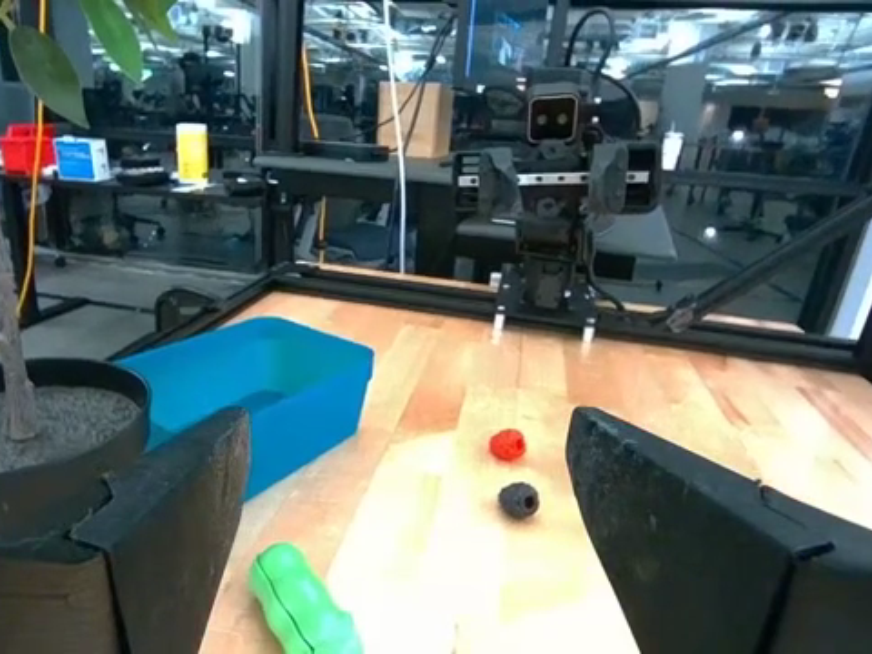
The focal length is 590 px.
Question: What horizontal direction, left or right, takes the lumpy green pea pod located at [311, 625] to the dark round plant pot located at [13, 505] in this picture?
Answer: left

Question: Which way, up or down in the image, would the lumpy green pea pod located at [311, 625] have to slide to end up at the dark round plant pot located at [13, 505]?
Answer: up

